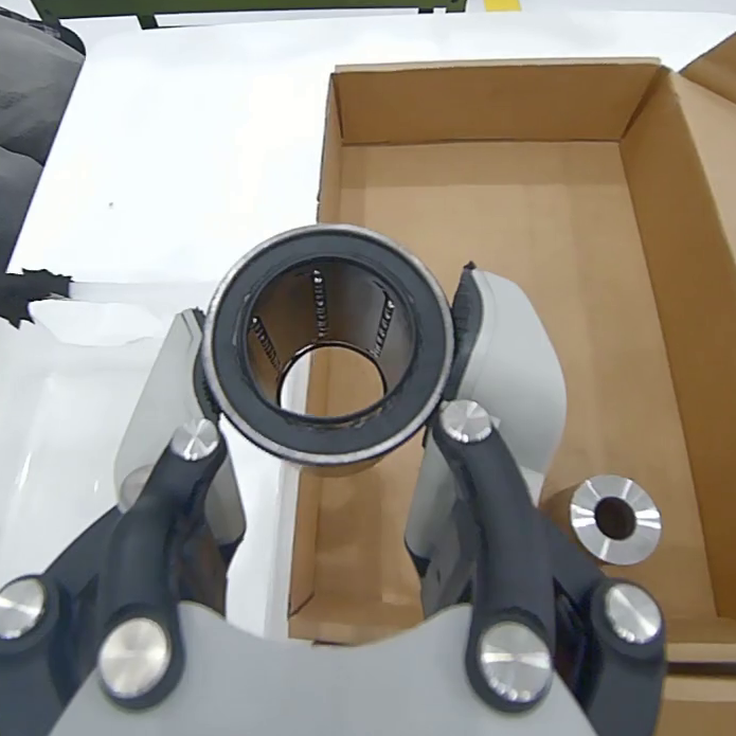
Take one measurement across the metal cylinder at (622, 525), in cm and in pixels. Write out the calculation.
Actual size ≈ 4.1 cm
Edge pixels: (577, 484), (652, 553)
Size in the image = √((652 − 577)² + (553 − 484)²) = 102 px
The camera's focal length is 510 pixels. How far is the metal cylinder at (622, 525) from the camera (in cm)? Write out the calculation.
Distance from the camera = focal length × actual size ÷ size in the image = 510 × 4.1 ÷ 102 = 20.5 cm
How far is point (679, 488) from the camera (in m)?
0.262
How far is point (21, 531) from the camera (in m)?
0.286
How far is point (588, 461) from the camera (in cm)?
27.3
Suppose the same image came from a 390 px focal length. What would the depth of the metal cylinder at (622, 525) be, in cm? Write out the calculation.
Distance from the camera = focal length × actual size ÷ size in the image = 390 × 4.1 ÷ 102 = 15.7 cm
